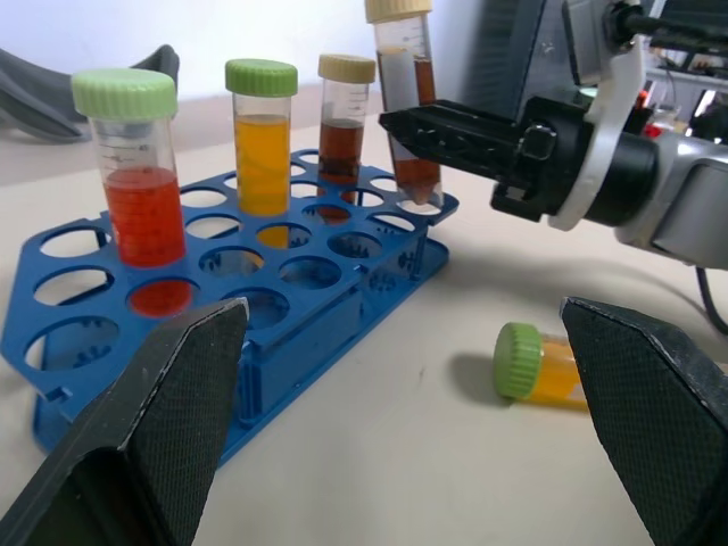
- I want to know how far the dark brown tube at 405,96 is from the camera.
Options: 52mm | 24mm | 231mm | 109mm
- 231mm
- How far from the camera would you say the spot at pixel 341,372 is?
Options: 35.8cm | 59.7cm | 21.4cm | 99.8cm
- 21.4cm
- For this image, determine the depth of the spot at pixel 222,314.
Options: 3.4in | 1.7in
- 3.4in
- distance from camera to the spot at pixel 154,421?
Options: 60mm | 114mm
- 60mm
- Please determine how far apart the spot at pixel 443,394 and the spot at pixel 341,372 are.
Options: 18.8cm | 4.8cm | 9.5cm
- 4.8cm
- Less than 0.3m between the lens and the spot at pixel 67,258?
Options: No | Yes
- Yes
